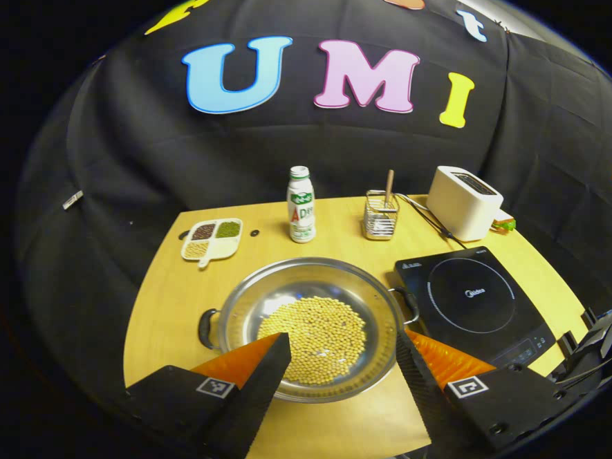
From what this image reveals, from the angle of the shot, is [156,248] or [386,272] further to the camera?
[156,248]

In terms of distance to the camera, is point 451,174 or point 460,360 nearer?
point 460,360

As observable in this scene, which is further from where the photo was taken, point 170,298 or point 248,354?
point 170,298

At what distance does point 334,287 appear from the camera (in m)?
0.40

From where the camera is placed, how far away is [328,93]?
0.56 metres

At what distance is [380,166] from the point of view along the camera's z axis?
0.73 m

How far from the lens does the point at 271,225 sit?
0.63 m

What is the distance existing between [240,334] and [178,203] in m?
0.59

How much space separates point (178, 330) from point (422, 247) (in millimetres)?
611

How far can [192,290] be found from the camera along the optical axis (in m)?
0.43

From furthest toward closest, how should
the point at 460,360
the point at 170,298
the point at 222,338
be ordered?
1. the point at 170,298
2. the point at 222,338
3. the point at 460,360

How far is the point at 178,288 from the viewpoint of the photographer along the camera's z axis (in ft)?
1.43

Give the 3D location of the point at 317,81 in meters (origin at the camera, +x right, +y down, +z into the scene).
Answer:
(0.013, -0.509, 0.530)

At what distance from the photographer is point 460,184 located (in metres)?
0.49

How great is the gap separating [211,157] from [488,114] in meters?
1.09

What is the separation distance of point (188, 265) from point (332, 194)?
1.821ft

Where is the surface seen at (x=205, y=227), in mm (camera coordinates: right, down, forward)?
(-296, -10, 600)

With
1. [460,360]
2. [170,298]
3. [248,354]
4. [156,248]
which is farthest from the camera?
[156,248]

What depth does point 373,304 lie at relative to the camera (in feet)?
1.14

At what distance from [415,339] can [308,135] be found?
2.273 ft

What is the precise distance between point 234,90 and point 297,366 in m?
0.76

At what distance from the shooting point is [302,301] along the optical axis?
408 millimetres

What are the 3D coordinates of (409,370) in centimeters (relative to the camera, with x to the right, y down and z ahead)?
(5.5, 9.1, 9.1)
